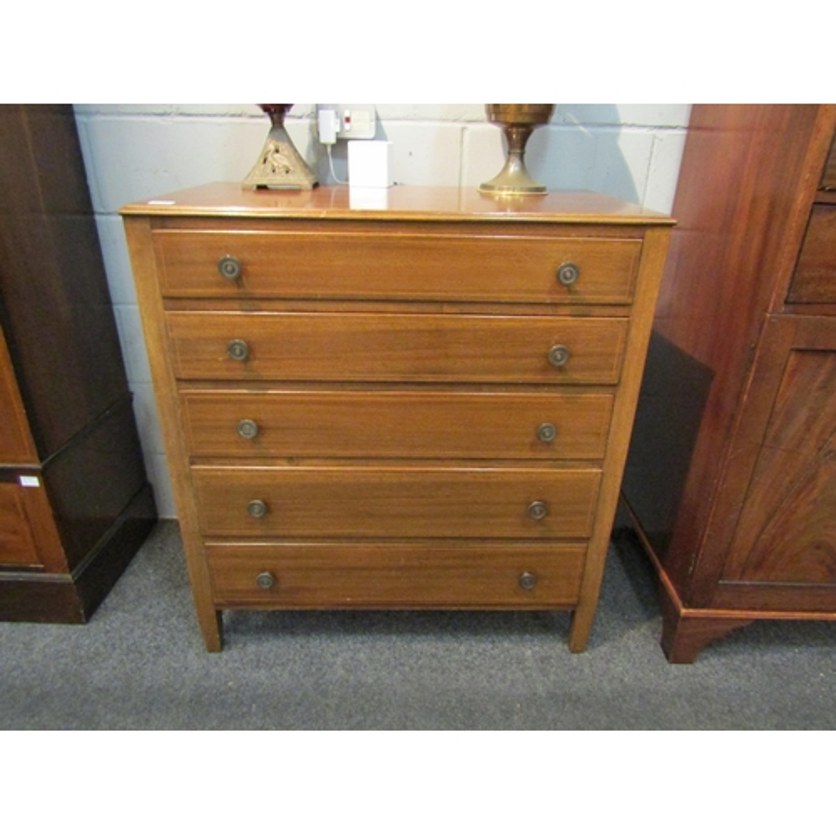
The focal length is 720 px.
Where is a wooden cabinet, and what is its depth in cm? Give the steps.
Pixel: (393, 390)
Edges: (158, 385), (634, 400)
Size in the image = sqrt((634 - 158)^2 + (400 - 385)^2) = 476 px
Physical size: about 77.7 cm
Distance = focal length * physical size / size in the image = 720 * 77.7 / 476 = 117.5 cm
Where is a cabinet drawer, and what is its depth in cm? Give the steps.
Pixel: (397, 266)
Edges: (159, 263), (634, 270)
Size in the image = sqrt((634 - 159)^2 + (270 - 263)^2) = 475 px
Physical size: about 72.1 cm
Distance = focal length * physical size / size in the image = 720 * 72.1 / 475 = 109.3 cm
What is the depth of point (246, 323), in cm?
112.4
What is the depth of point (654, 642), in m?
1.458
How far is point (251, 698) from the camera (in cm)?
131.7
